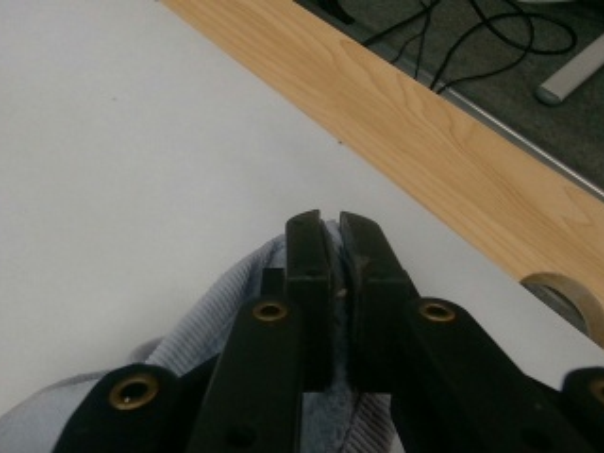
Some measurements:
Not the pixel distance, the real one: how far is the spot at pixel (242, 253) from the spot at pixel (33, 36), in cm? about 24.1 centimetres
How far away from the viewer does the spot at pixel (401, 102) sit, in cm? about 29.7 centimetres
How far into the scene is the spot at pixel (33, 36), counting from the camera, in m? about 0.294 metres
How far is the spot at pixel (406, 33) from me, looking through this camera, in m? about 1.226 metres
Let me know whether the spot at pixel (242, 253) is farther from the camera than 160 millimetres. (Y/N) Y
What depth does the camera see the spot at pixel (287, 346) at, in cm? about 6.5 centimetres
